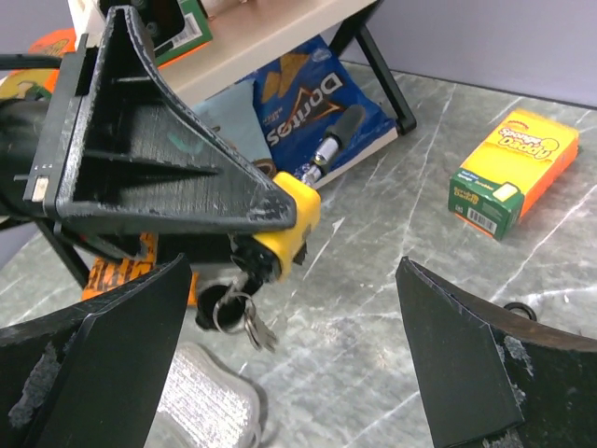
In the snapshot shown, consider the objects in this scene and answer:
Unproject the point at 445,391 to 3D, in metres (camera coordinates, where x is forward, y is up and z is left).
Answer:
(0.099, -0.046, -0.038)

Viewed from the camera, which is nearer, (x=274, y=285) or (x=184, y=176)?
(x=184, y=176)

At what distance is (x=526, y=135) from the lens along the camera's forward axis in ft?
1.291

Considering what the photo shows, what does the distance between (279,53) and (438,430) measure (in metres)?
0.332

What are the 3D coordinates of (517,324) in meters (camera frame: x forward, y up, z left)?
(0.081, -0.023, -0.047)

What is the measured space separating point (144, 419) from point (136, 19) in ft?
0.521

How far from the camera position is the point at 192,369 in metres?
0.428

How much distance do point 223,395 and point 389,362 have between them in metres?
0.184

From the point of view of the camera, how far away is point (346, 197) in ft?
1.655

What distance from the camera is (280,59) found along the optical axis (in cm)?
58.8

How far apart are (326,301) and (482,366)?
366 millimetres

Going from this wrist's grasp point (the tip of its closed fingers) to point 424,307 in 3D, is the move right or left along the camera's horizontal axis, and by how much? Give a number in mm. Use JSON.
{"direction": "right", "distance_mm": 43}

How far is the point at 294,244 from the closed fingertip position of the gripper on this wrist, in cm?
1.2

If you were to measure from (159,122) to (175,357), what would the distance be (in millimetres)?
365

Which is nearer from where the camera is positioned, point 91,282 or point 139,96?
point 139,96

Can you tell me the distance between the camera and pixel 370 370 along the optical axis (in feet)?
1.267

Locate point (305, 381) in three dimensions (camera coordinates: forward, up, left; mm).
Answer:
(400, -174, 0)

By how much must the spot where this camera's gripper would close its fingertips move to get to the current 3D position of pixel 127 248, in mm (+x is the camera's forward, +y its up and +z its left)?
(18, 6, 76)

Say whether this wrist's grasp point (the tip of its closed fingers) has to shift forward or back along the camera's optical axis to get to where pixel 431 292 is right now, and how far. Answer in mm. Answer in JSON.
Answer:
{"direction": "back", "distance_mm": 40}

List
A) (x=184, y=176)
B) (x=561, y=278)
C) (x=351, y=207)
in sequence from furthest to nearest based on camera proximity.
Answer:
(x=351, y=207) > (x=561, y=278) > (x=184, y=176)

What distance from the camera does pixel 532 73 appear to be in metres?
0.481

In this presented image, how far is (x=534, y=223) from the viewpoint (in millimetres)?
412

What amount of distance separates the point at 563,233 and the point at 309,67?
38.7 centimetres

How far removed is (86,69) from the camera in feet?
0.509

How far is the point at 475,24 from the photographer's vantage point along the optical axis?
1.563ft

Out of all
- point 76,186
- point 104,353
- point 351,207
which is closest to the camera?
point 104,353
